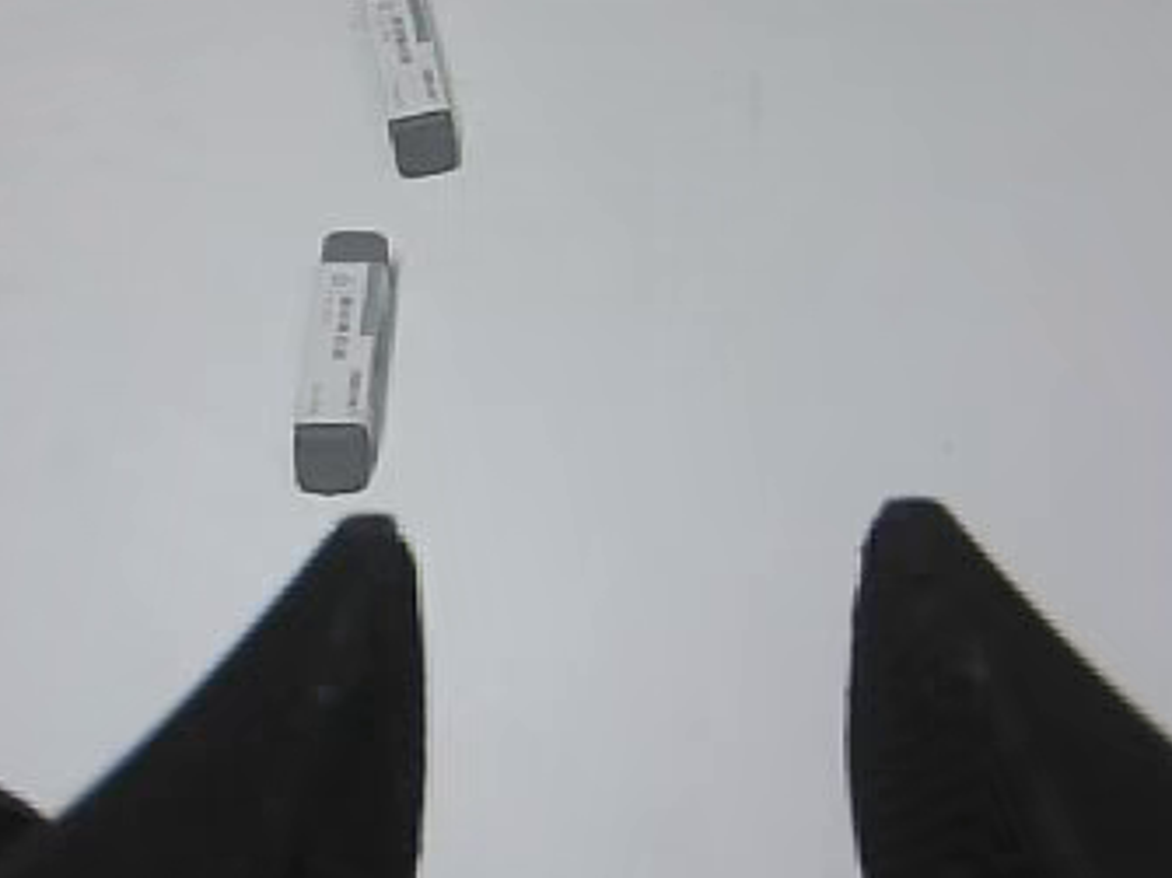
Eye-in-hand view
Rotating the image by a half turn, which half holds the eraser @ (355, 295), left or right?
Right.

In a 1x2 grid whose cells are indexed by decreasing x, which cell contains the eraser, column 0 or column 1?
Column 1.

